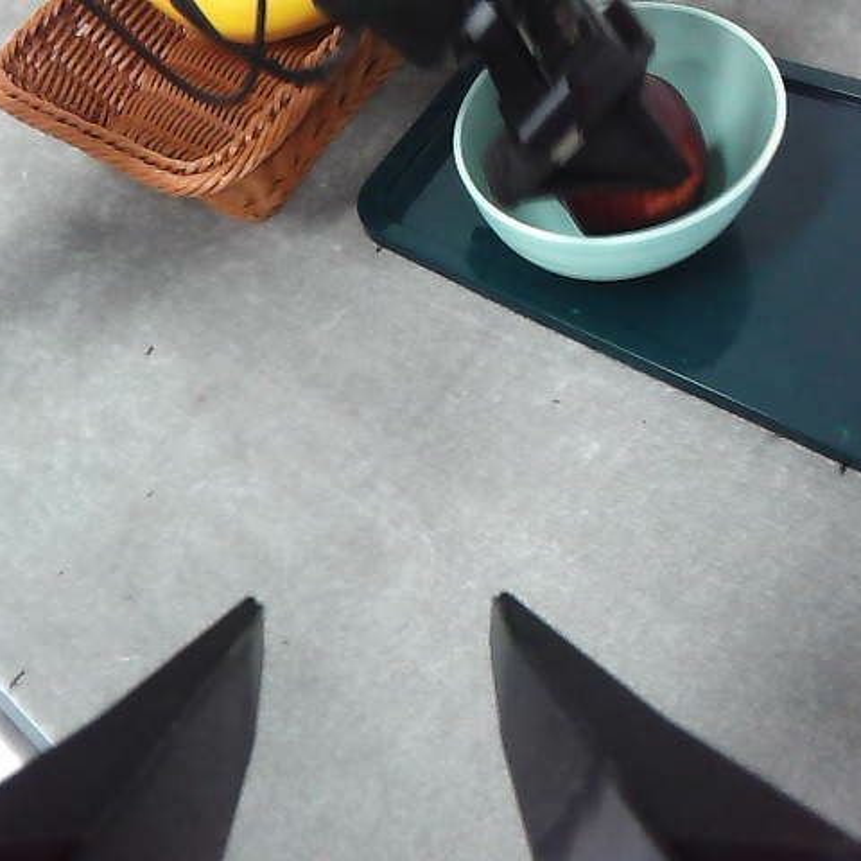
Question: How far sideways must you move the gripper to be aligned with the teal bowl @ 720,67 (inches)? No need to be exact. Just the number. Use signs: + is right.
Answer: +5

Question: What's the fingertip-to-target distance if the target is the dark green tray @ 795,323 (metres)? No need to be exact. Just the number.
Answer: 0.26

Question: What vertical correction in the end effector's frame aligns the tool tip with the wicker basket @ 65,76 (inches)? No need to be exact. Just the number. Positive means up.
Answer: +4

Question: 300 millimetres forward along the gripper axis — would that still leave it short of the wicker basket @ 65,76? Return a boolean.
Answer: true

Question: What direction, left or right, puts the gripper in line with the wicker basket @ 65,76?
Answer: left

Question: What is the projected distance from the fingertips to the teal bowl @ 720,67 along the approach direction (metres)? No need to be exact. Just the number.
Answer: 0.24

